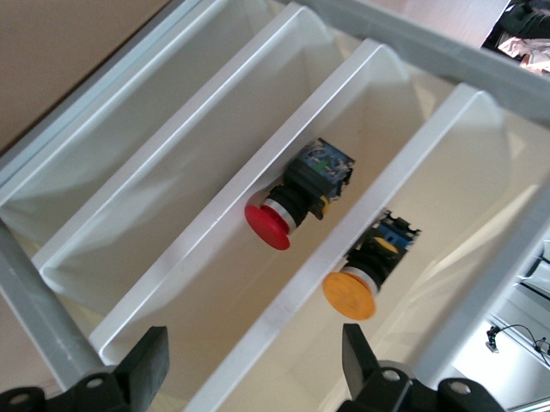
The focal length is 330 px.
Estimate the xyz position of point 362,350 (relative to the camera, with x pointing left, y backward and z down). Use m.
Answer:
(-0.032, -0.126, 0.054)

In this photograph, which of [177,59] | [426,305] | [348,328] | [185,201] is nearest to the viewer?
[348,328]

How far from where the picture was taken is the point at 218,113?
8.91 inches

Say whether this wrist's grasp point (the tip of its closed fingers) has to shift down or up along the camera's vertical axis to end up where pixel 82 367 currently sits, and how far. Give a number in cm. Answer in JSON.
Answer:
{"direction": "down", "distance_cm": 2.2}

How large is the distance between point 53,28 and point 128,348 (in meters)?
0.21

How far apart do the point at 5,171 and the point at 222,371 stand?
8.22 inches

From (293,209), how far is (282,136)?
0.05 meters

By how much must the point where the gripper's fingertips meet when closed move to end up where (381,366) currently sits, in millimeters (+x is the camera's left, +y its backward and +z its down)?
(-47, 48, -7)

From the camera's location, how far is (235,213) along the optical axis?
0.669 feet

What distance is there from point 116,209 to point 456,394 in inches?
8.07

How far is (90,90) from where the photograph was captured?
24.5cm

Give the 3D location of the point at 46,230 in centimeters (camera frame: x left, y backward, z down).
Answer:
(17.7, -25.3, 1.6)

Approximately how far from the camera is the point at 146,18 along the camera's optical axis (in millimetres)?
252

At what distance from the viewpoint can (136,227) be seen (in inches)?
9.04

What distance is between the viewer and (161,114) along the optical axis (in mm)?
272

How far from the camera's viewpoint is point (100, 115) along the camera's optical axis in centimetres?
25.0

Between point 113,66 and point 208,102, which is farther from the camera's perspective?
point 113,66

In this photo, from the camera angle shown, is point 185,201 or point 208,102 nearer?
point 208,102

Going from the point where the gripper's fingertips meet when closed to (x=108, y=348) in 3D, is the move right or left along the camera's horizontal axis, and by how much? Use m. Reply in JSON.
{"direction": "left", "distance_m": 0.083}

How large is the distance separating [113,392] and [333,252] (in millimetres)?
112

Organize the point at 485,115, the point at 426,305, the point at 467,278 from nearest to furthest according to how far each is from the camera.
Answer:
the point at 467,278
the point at 485,115
the point at 426,305

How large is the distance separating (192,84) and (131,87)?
47mm

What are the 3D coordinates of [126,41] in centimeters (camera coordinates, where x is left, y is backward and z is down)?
(11.5, -25.2, -12.8)

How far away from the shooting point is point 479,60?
177mm

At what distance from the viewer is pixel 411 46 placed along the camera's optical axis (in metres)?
0.19

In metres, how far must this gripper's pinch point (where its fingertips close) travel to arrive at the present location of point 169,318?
0.08
